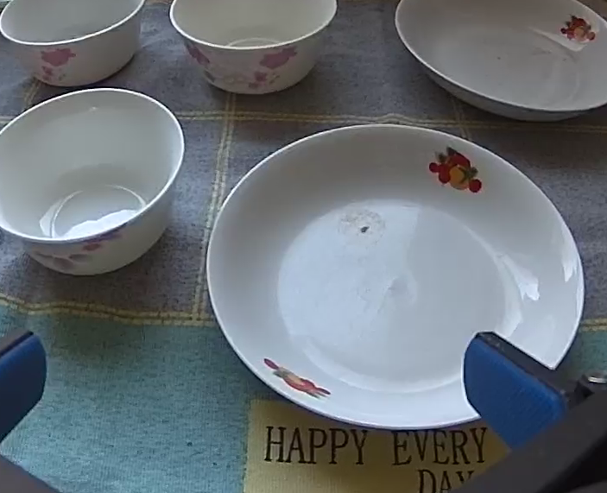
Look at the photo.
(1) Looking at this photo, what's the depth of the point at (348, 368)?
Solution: 11.4 inches
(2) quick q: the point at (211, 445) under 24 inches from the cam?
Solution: yes
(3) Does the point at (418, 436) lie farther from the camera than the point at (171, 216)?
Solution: no
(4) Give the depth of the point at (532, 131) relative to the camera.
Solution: 15.9 inches
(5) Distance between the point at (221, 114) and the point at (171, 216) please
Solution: 3.6 inches
